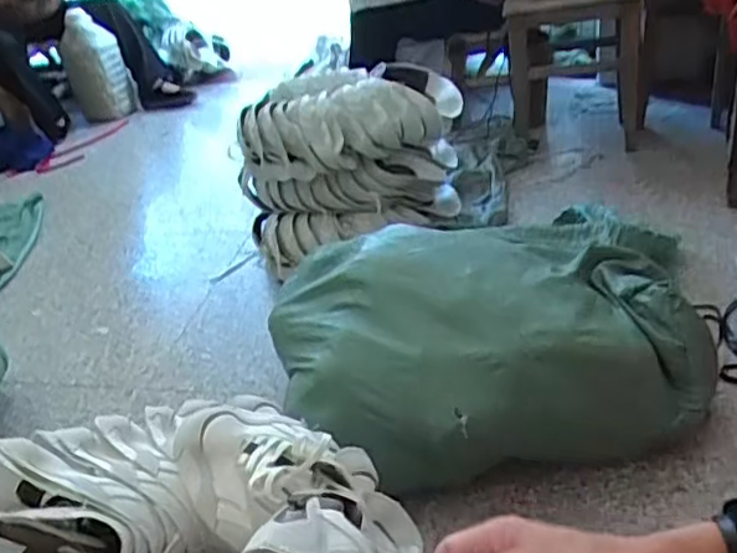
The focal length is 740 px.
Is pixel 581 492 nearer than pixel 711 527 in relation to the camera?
No

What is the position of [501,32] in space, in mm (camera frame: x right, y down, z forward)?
(375, -685, 2088)

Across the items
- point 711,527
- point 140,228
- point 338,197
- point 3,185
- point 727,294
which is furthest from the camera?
point 3,185

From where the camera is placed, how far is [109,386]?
4.820ft

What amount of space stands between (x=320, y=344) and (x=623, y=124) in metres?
1.071

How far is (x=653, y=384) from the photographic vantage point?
3.469ft

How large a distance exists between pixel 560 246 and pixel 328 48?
1654 millimetres

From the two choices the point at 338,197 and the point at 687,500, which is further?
the point at 338,197

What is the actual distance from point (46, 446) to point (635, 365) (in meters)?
0.758

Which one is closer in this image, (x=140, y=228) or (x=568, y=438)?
(x=568, y=438)

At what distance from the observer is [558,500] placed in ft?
3.500

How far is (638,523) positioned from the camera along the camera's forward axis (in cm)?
102.8

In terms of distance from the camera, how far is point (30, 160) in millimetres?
2611

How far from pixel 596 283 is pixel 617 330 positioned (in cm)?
10.8

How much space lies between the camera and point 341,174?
1.533 m

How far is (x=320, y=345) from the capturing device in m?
1.083

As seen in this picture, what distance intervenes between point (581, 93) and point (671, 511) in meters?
1.445

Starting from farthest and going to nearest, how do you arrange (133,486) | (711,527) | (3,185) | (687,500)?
(3,185) → (687,500) → (133,486) → (711,527)

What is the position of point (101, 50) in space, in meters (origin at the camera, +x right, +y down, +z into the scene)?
(-0.966, -0.818, 2.684)

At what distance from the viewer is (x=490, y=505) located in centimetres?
108.6

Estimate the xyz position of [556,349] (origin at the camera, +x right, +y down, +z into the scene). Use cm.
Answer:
(24.9, 9.6, 98.3)

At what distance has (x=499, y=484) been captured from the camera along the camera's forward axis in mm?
1081

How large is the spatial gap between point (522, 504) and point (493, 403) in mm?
181
